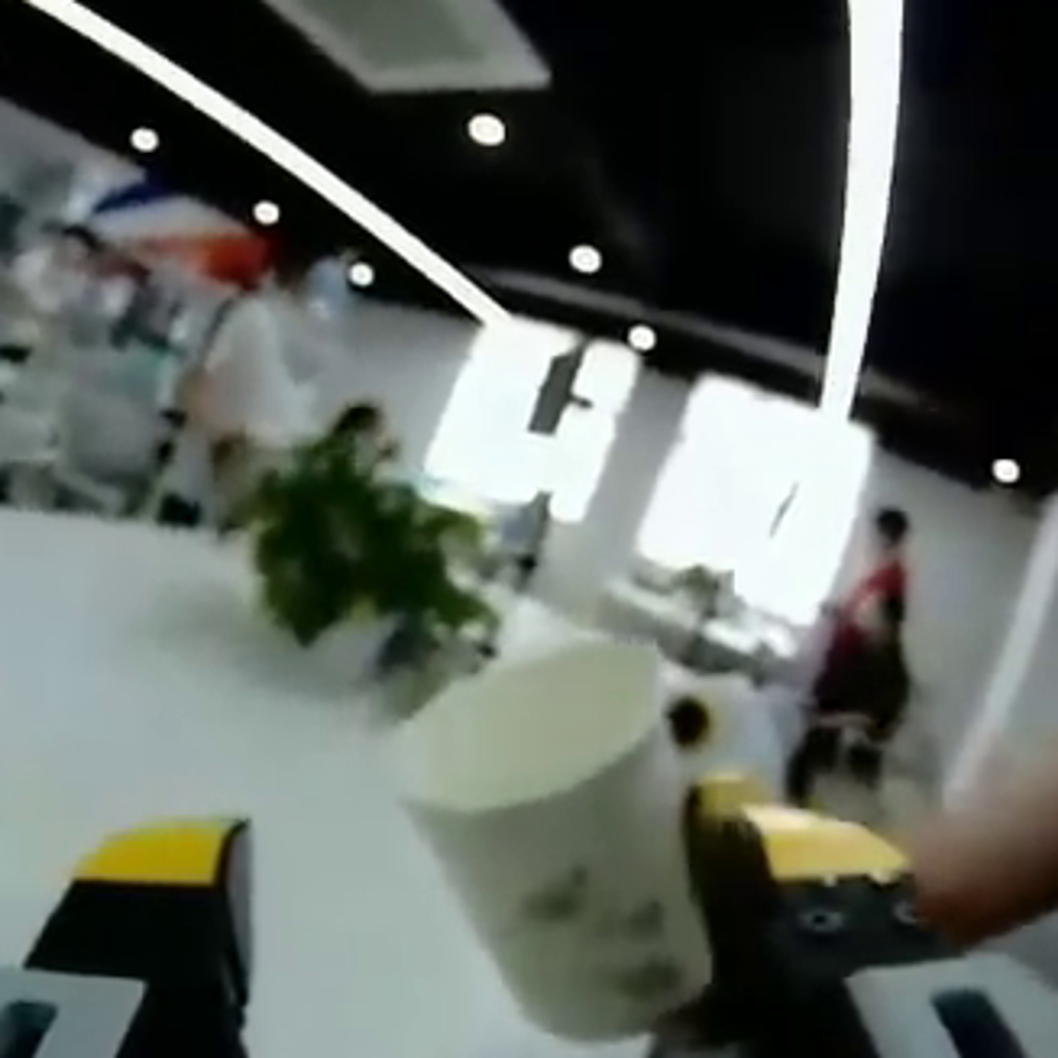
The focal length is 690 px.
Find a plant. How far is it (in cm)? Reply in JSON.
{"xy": [354, 545], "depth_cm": 81.1}
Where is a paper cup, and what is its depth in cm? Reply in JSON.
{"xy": [541, 778], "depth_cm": 12.2}
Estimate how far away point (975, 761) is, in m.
3.728
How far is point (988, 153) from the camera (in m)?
1.851
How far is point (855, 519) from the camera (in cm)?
465.9
